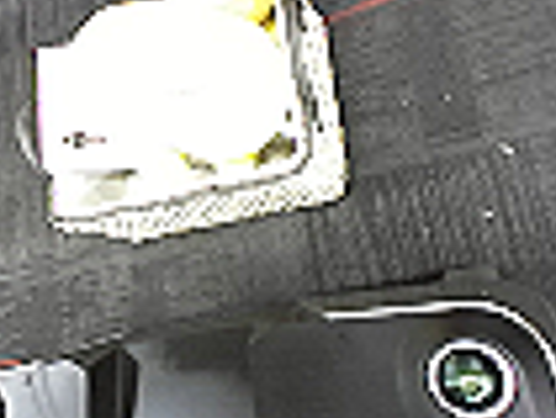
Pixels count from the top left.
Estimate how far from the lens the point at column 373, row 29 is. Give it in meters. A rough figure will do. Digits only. 0.69
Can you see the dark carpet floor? Yes
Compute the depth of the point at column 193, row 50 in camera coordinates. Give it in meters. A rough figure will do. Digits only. 0.48
